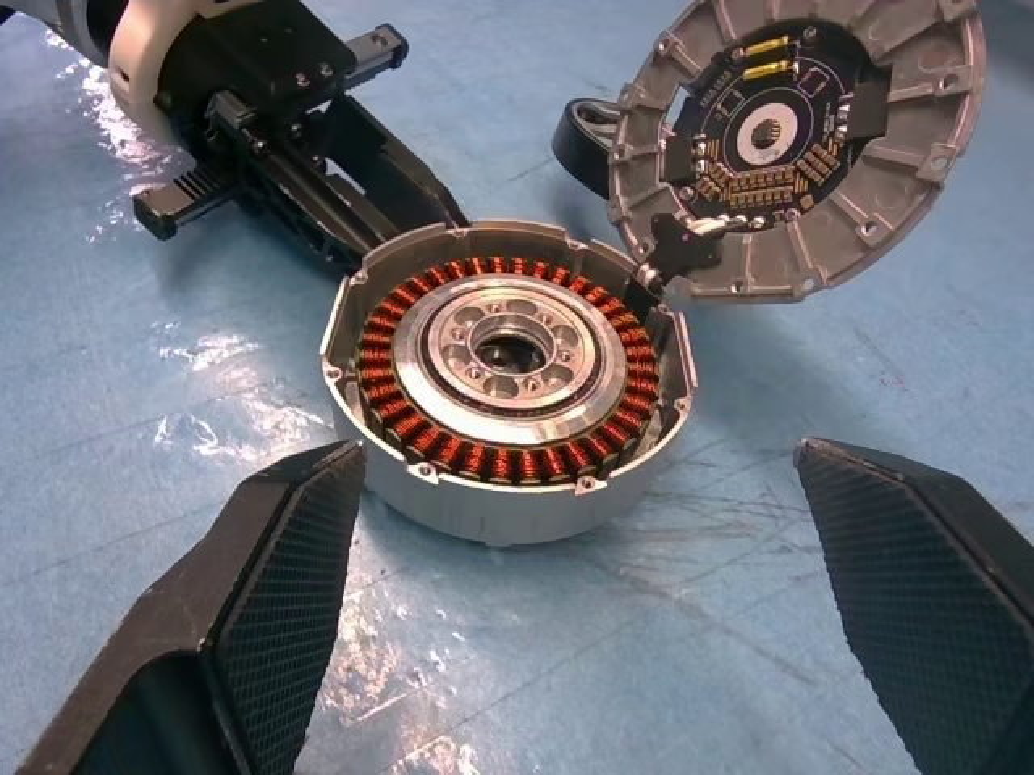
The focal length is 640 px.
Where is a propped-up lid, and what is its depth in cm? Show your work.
Position in the image: (810, 121)
Edges: (613, 150), (963, 150)
Apparent size = 963 − 613 = 350 px
True size ≈ 8.6 cm
Distance from the camera = focal length × true size / apparent size = 640 × 8.6 / 350 = 15.7 cm
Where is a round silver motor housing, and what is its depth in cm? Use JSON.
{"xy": [496, 515], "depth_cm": 13.8}
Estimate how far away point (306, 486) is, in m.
0.080
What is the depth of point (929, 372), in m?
0.214
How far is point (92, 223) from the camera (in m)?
0.215
